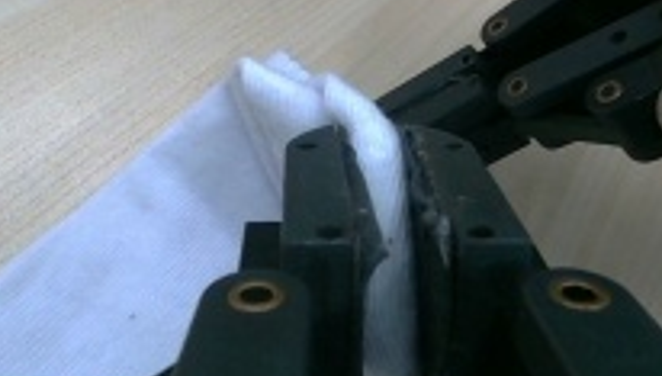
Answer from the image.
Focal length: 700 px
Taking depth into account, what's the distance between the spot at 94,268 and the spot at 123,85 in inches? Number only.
2
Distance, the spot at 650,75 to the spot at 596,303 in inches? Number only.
3
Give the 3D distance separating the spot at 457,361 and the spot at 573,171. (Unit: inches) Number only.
7
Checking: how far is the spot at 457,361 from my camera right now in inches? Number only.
3
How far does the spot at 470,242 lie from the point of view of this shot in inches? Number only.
3
